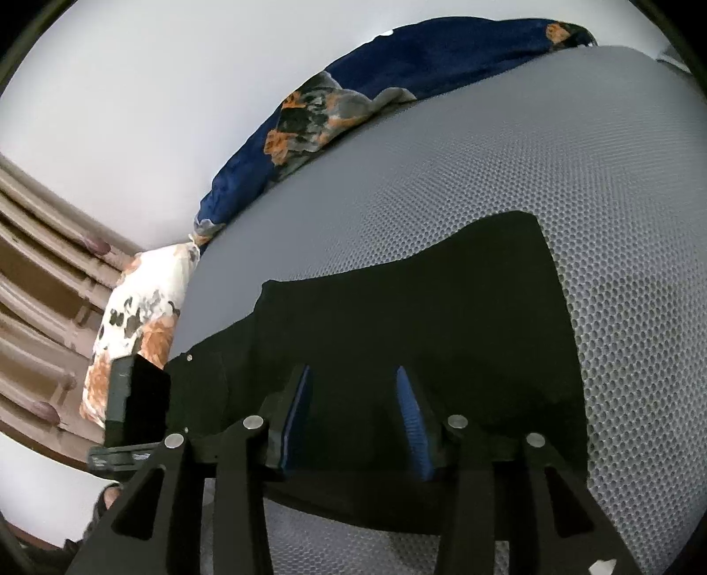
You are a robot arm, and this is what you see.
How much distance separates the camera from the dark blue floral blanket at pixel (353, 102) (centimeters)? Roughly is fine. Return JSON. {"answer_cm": 35}
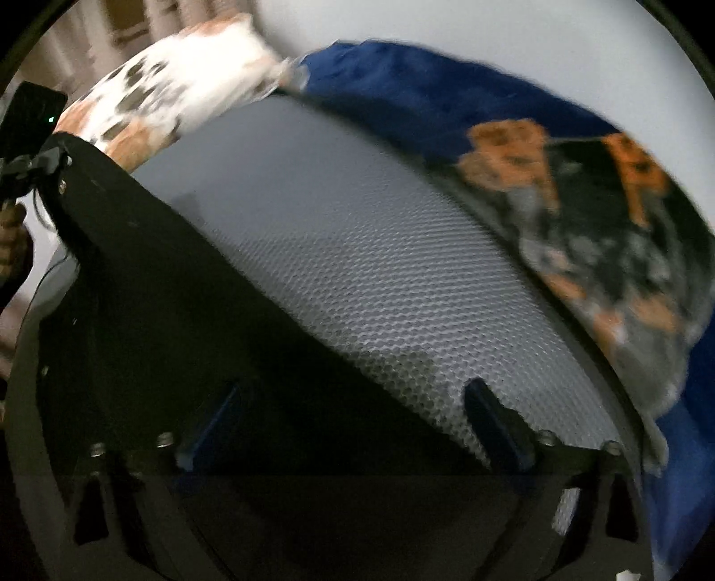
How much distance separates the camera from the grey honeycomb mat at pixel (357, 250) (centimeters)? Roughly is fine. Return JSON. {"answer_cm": 20}
